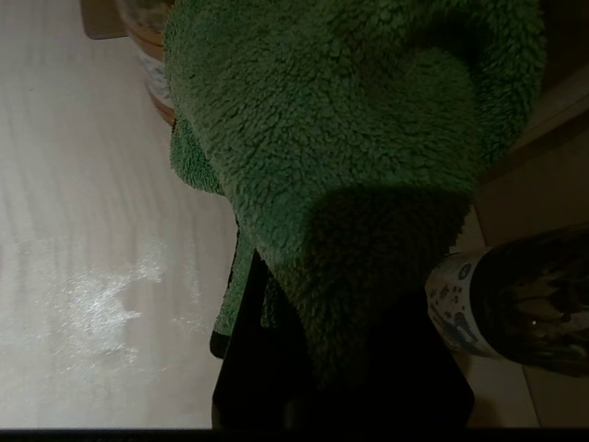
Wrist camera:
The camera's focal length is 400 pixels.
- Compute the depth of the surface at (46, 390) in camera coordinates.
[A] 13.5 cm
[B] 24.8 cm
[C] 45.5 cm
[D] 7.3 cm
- B
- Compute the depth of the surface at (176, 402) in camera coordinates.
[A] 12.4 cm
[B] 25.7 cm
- B
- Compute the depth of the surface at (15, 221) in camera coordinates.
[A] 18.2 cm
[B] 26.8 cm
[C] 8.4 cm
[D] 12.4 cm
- B
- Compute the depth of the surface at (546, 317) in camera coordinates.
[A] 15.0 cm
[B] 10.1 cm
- A
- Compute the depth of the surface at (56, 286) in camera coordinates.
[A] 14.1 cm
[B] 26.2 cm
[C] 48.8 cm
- B
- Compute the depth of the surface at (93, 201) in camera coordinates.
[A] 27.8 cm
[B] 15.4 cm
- A
